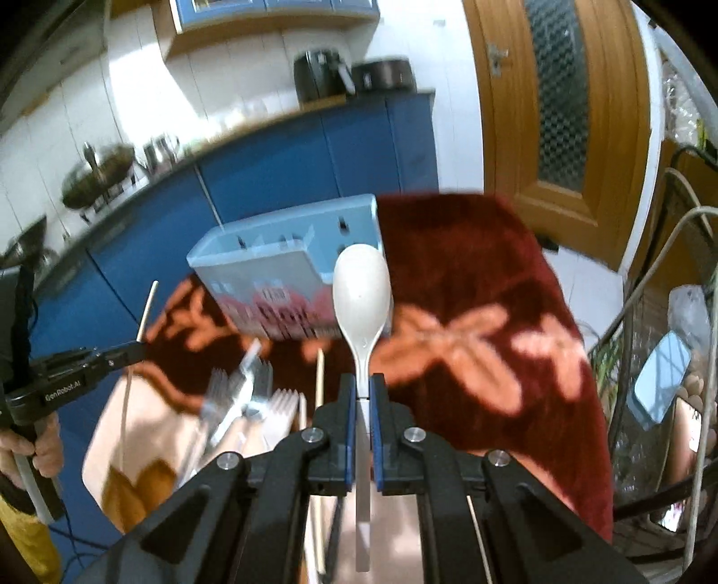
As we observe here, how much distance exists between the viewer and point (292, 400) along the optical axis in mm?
223

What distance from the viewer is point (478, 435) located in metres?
0.174

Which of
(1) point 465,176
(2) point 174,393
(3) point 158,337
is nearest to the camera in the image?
(2) point 174,393

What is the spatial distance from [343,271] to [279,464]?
100mm

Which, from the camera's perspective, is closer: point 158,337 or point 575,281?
point 158,337

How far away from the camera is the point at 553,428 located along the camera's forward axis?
157mm

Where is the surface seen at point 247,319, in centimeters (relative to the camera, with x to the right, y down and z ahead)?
(-12.1, 0.8, 28.0)

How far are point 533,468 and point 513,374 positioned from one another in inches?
3.21

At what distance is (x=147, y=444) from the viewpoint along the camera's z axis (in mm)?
211

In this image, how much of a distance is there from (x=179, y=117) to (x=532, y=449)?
1435mm

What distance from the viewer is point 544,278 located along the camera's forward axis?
0.263 metres

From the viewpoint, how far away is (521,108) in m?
0.855

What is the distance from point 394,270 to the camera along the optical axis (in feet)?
1.071

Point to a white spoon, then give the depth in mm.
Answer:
(362, 292), 133 mm

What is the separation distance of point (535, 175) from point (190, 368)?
5.017ft

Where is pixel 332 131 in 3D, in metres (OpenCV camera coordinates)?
(-0.099, -0.660, 0.852)

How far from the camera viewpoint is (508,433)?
0.549 ft

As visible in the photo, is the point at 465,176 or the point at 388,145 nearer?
the point at 388,145
